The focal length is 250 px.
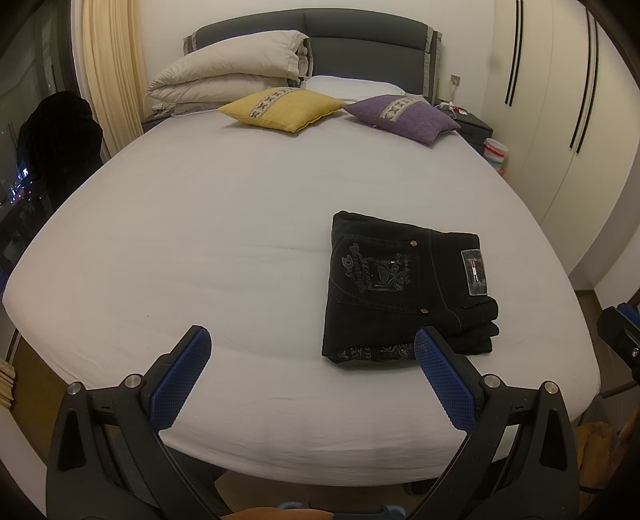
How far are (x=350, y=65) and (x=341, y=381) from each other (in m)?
2.165

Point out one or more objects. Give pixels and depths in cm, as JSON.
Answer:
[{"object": "yellow cushion", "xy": [280, 108], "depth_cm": 88.2}, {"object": "white bed", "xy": [199, 240], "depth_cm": 49.7}, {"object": "purple cushion", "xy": [399, 115], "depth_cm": 87.5}, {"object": "folded duvet", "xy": [227, 68], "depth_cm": 111.9}]

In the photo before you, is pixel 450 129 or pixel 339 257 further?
pixel 450 129

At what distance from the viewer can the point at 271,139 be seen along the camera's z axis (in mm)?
856

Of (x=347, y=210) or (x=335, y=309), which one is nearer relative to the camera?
(x=335, y=309)

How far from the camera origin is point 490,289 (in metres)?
0.408

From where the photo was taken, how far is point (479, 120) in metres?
1.732

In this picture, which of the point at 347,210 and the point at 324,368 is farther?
the point at 347,210

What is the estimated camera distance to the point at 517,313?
14.42 inches

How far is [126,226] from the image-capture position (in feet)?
1.773

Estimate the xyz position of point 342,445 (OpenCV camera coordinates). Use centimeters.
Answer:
(3.6, 23.7, 25.1)

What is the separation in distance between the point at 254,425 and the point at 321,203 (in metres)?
0.477

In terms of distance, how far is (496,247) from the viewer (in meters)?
0.489

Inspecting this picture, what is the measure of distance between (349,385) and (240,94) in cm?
161.9

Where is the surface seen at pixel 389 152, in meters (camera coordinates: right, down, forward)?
(0.266, -0.380, 0.791)

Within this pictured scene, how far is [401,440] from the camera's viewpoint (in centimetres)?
24.9

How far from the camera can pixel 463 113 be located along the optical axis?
1778 mm

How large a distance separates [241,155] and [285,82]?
96.1cm
